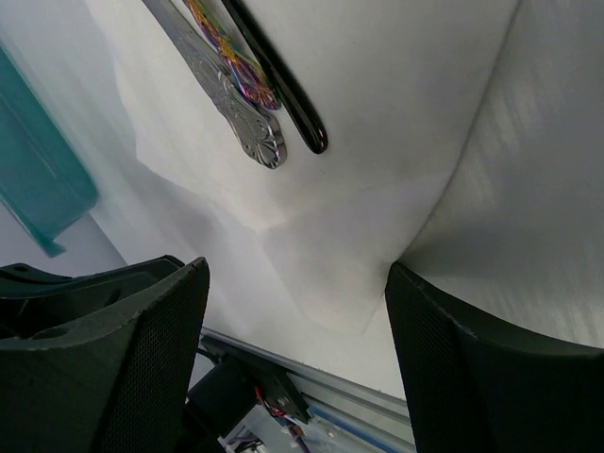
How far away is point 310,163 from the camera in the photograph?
14.5cm

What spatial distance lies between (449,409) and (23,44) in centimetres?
41.4

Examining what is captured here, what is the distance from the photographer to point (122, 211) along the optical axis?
1.381 ft

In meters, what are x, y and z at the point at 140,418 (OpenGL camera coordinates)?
(-0.039, -0.046, -0.088)

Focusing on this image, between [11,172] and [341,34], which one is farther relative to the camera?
[11,172]

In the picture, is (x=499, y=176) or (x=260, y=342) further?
(x=260, y=342)

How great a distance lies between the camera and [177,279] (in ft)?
0.393

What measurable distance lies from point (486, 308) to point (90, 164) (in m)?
0.410

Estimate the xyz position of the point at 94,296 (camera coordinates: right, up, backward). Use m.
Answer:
(-0.124, -0.042, -0.218)

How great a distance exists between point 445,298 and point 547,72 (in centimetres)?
6.1

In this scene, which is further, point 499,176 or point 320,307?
point 320,307

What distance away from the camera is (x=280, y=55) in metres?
0.122

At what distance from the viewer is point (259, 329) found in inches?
12.49

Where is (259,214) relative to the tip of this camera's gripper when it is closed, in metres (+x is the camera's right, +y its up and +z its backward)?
(-0.021, 0.024, -0.048)

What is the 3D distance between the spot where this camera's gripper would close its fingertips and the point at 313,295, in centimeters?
6.4

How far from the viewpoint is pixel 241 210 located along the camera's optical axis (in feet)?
0.687

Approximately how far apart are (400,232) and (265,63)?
7.5 centimetres

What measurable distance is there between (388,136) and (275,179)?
0.068 meters

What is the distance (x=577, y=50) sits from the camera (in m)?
0.071

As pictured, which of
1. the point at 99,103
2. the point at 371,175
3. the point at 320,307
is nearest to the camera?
the point at 371,175

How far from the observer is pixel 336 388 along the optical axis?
27.0cm

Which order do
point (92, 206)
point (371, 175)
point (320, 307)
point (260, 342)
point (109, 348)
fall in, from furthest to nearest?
1. point (92, 206)
2. point (260, 342)
3. point (320, 307)
4. point (371, 175)
5. point (109, 348)

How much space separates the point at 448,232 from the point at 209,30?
110 mm

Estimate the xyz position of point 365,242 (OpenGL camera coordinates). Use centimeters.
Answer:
(2.5, -0.6, -14.9)

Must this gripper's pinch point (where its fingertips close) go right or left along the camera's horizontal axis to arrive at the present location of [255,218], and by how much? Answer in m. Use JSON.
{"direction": "left", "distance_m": 0.024}

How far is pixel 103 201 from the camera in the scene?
46.4 cm

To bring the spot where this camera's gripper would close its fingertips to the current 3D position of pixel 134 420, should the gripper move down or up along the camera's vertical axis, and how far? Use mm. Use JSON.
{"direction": "down", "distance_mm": 27}
